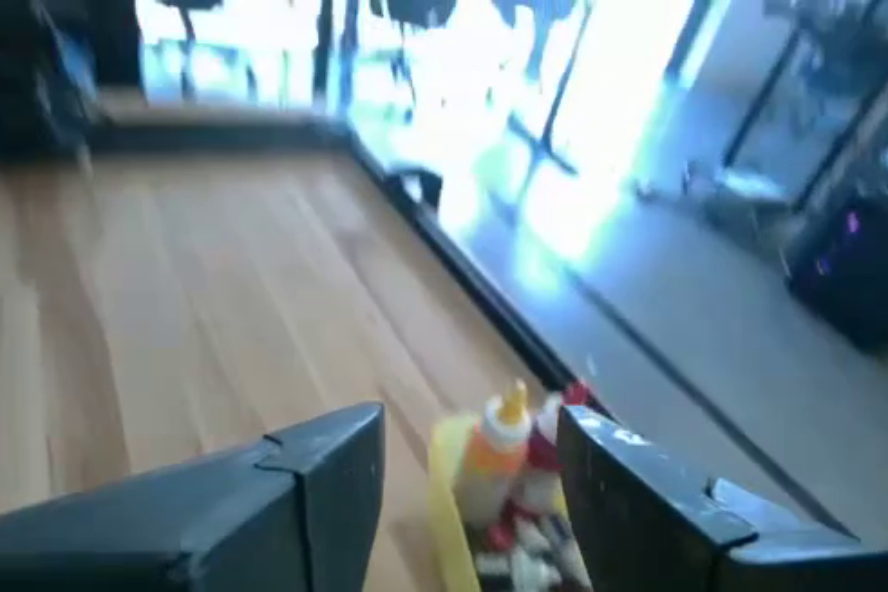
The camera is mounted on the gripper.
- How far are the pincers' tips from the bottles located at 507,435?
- 22.2 centimeters, roughly.
